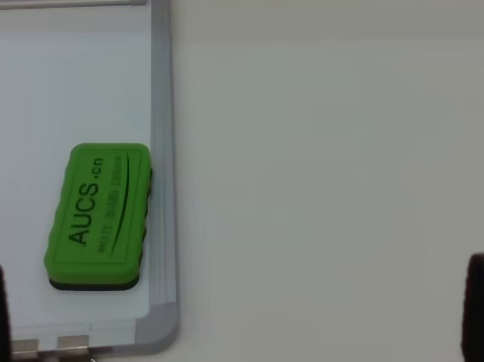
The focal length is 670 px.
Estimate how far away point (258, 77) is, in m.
0.572
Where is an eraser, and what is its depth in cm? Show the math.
Position in the image: (100, 213)
Endpoints: (56, 210), (145, 221)
Span in the image = sqrt((145 - 56)**2 + (221 - 210)**2) = 90 px
Real span ~ 6.0 cm
Depth = focal length * real span / span in the image = 670 * 6.0 / 90 = 44.7 cm
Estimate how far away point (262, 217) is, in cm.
46.9
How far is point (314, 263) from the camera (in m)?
0.444
